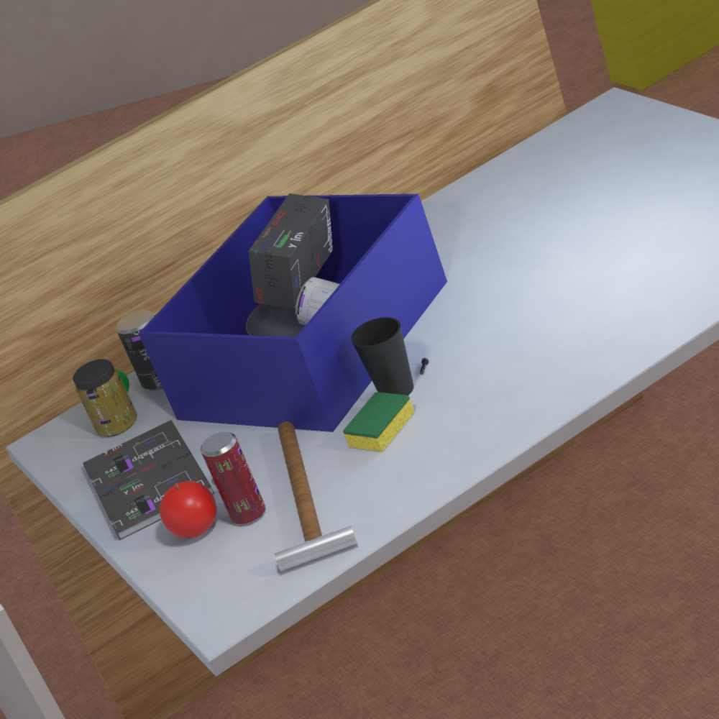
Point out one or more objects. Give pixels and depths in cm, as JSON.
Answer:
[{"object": "sponge", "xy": [378, 421], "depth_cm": 246.9}, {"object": "book", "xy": [142, 477], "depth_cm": 257.5}]

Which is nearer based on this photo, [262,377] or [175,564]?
[175,564]

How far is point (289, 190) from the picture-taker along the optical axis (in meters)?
3.162

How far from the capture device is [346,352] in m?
2.562

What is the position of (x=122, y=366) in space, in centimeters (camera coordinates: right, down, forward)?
(-43.2, 1.2, 310.0)

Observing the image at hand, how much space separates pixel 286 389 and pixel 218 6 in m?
3.789

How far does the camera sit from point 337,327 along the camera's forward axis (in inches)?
100.00

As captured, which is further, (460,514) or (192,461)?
(460,514)

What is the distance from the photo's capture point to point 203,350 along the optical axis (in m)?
2.569

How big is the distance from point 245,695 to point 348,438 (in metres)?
1.093

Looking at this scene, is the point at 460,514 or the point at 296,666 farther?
the point at 460,514

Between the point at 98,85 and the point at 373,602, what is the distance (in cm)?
329.1

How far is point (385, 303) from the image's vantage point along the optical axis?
264.8 cm

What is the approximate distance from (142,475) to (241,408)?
0.182 m

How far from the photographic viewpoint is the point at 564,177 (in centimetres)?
297.8

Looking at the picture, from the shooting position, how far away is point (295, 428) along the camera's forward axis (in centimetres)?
257.8

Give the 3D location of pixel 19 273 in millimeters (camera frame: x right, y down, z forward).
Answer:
(-588, -148, 2936)

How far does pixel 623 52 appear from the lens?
5052 mm
